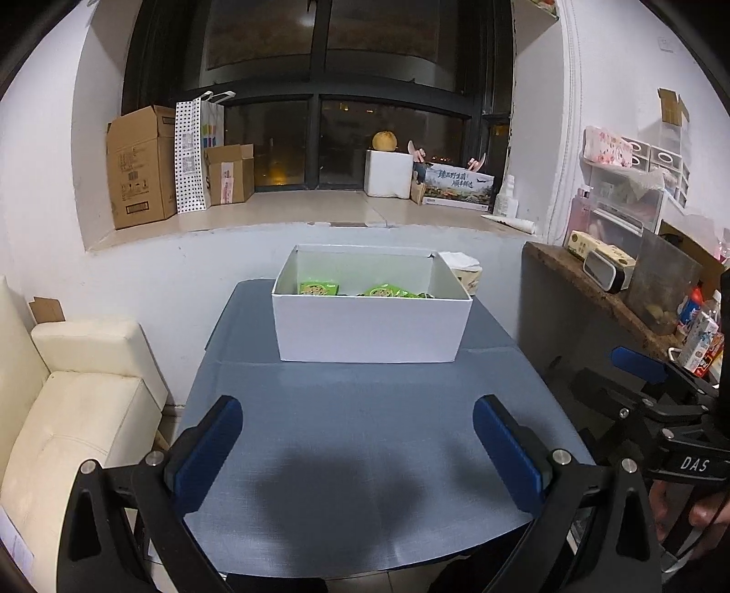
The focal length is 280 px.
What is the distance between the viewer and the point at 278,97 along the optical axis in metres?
0.83

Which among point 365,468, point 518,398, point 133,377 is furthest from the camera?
point 133,377

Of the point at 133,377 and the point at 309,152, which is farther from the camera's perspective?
the point at 309,152

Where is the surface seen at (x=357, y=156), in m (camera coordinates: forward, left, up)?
(1.057, 0.012, 0.676)

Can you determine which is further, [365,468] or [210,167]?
[210,167]

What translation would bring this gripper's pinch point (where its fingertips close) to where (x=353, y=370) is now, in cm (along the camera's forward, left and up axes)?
(29.5, 0.9, -4.8)

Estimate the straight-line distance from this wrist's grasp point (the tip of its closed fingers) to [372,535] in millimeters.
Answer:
209

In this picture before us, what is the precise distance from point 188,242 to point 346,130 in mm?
797

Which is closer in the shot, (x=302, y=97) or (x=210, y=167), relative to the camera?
(x=210, y=167)

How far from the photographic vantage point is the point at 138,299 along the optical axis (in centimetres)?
64.2

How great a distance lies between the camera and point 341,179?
1108mm

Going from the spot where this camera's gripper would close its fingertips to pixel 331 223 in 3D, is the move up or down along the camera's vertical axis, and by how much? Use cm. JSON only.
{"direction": "up", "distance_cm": 25.9}

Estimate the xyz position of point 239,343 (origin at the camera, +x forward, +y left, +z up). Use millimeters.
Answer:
(455, 208, -48)

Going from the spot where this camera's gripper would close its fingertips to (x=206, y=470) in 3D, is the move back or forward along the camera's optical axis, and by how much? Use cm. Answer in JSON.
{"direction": "back", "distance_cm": 5.6}

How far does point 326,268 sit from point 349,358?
0.21 m

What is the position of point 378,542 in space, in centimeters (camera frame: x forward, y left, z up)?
(21.4, -1.9, -22.8)

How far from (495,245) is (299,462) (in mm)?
766

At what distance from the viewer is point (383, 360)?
0.44 metres

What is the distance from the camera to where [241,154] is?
0.76 meters

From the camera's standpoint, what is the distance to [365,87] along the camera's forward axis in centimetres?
85.1

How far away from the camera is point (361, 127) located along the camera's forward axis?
986mm

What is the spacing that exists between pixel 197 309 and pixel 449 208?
0.91 meters

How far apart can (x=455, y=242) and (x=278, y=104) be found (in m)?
0.90

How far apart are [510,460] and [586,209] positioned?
101.6 cm

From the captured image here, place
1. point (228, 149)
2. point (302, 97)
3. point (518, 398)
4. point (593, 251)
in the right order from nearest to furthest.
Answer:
point (518, 398) < point (593, 251) < point (228, 149) < point (302, 97)

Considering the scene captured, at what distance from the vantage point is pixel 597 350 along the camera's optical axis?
1010mm

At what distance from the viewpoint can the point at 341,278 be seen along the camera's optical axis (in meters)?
0.57
